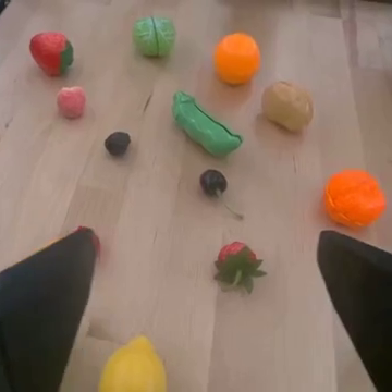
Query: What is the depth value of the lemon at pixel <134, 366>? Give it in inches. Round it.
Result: 9 in, roughly.
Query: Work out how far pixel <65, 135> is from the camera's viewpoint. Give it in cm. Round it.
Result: 36 cm, roughly.
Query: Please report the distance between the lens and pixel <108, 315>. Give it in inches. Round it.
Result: Maybe 11 in.
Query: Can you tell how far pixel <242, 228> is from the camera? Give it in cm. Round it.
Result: Pixel <242, 228> sits about 33 cm away.
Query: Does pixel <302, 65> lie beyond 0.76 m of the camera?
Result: no
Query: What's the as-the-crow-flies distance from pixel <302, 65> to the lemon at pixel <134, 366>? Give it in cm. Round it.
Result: Estimated: 40 cm.
